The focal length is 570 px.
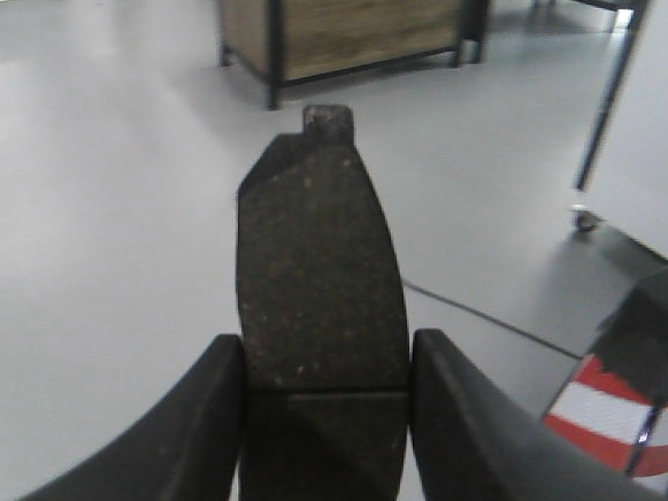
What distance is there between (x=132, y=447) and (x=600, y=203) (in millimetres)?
1849

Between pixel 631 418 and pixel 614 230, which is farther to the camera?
pixel 614 230

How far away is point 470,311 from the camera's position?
157.0 centimetres

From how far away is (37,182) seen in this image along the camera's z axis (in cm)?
204.1

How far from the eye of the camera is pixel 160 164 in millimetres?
2142

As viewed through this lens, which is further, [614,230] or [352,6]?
[352,6]

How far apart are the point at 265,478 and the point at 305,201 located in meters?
0.058

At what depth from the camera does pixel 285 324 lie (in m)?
0.115

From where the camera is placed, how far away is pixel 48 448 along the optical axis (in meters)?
1.221

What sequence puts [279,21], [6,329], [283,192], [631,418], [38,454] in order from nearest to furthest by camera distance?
[283,192]
[631,418]
[38,454]
[6,329]
[279,21]

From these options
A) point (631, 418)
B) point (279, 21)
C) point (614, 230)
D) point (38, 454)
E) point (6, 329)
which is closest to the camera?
point (631, 418)

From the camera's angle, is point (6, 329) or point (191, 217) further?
point (191, 217)

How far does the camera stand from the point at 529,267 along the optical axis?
1.716 metres

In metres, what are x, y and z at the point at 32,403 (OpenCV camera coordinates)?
(-0.687, 0.350, 1.310)

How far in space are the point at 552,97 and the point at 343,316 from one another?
2.875m

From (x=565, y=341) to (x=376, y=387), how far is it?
1506 millimetres

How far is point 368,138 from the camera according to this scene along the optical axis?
7.690 feet

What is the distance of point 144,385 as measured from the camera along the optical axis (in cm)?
135.1

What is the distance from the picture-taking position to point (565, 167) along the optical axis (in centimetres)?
217.7

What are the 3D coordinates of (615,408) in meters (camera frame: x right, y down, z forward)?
(0.391, 0.219, 0.804)

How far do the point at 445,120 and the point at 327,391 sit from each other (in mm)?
2502

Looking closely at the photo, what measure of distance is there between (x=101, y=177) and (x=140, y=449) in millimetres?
2178

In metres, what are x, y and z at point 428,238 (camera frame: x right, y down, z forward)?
(0.304, -0.040, 1.818)
